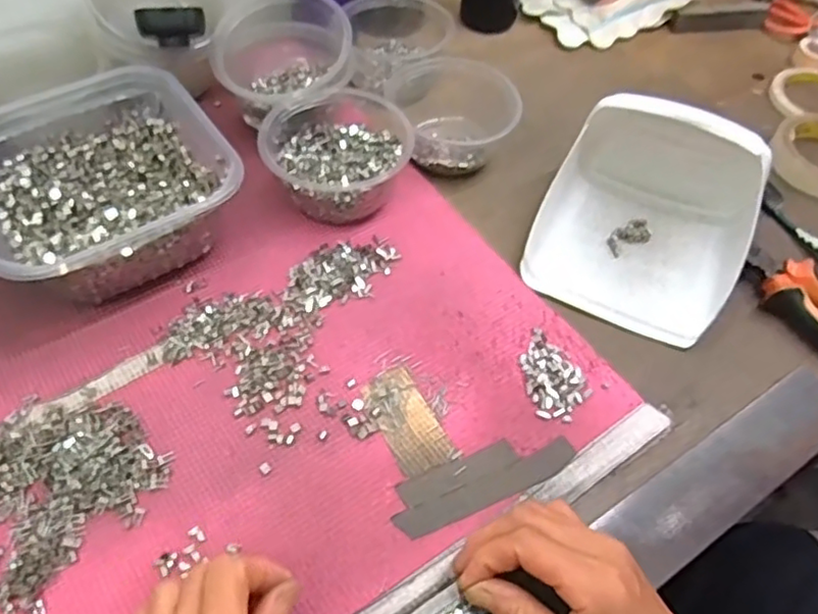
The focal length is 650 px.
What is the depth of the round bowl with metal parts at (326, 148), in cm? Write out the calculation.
Edges: (257, 145), (415, 145)
Real size ≈ 12.9 cm
Apparent size = 415 − 257 = 158 px
Distance = focal length × real size ÷ apparent size = 650 × 12.9 ÷ 158 = 53.1 cm
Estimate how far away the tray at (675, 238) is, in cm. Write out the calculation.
Edges: (696, 107), (608, 322)
Real size ≈ 18.2 cm
Apparent size = √((696 − 608)² + (322 − 107)²) = 232 px
Distance = focal length × real size ÷ apparent size = 650 × 18.2 ÷ 232 = 51.0 cm
